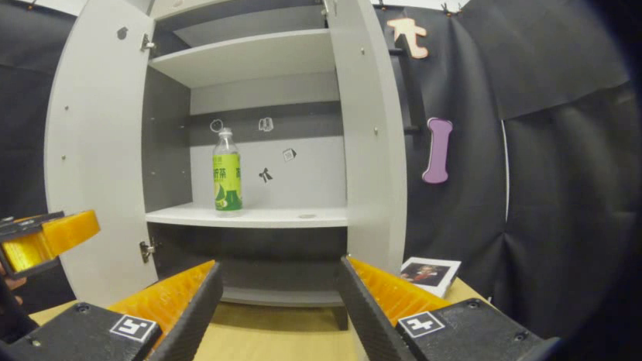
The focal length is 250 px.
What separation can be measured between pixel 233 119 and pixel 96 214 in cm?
51.0

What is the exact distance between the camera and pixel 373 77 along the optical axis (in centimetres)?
21.8

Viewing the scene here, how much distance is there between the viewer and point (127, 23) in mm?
326

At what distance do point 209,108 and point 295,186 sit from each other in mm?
394

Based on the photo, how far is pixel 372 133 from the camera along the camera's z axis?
0.253 metres

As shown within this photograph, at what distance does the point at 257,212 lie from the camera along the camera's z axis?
0.578m

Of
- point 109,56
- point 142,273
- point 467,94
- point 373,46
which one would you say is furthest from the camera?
point 467,94

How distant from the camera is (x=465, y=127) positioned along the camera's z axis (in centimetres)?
93.9

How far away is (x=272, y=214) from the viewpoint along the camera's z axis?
1.744 ft

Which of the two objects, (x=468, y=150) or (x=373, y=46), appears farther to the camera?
(x=468, y=150)

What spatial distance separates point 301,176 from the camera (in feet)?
2.381

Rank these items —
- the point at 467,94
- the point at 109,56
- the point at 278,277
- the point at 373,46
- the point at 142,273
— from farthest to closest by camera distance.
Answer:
the point at 467,94 > the point at 278,277 > the point at 142,273 > the point at 109,56 > the point at 373,46

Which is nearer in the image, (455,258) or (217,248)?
(217,248)

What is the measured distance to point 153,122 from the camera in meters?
0.514

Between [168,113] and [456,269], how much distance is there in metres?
0.945

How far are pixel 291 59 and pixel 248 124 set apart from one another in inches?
10.26

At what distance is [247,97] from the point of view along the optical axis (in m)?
0.703

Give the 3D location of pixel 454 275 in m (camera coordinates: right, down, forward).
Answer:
(0.375, 0.288, 0.559)

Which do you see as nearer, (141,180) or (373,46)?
(373,46)

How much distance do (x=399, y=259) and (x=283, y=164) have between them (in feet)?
1.851

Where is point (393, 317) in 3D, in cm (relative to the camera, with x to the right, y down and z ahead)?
(3.5, 6.8, 9.1)

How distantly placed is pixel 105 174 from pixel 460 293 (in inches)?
37.72

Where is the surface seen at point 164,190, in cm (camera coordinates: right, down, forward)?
(-41.8, 3.8, 57.4)
